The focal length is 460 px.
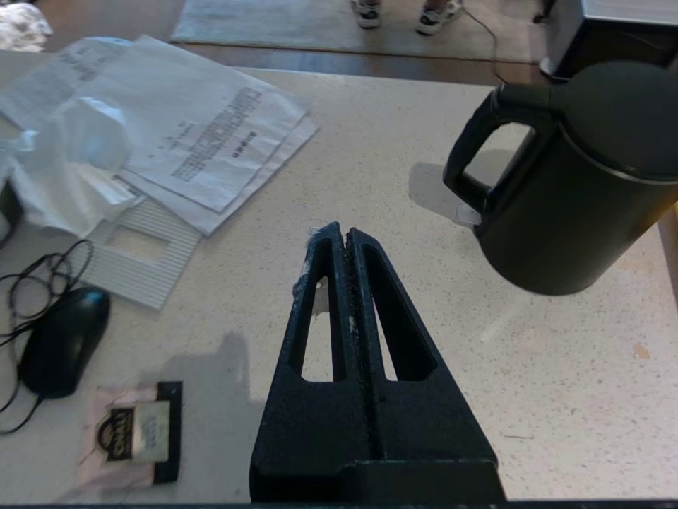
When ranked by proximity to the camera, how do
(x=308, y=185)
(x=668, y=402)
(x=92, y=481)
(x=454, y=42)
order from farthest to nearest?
(x=454, y=42), (x=308, y=185), (x=668, y=402), (x=92, y=481)

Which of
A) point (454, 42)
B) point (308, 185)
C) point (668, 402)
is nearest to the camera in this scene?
point (668, 402)

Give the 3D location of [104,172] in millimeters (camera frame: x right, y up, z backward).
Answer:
(-287, 100, -532)

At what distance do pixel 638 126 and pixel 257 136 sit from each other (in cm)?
40.6

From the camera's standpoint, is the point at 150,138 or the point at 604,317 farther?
the point at 150,138

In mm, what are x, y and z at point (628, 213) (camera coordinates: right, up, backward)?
(230, 32, -381)

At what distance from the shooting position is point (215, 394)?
17.17 inches

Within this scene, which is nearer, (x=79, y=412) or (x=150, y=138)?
(x=79, y=412)

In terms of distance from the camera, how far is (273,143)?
1.909 feet

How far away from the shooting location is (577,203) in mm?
388

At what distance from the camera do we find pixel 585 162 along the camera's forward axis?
0.360 m

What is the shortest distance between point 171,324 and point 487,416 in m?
0.327

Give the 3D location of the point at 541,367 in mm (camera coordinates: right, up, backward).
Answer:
(197, -111, -459)

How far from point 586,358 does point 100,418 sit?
0.478 m

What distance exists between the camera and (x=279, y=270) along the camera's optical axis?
1.650 feet

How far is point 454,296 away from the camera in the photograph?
0.494 metres

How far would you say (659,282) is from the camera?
50.8 centimetres

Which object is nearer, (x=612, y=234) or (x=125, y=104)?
(x=612, y=234)

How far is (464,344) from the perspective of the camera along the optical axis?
46.8 centimetres

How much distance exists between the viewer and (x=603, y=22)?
1.530 metres

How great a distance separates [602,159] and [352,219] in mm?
259

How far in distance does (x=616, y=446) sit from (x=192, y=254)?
18.09 inches

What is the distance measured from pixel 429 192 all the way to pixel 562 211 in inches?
7.09
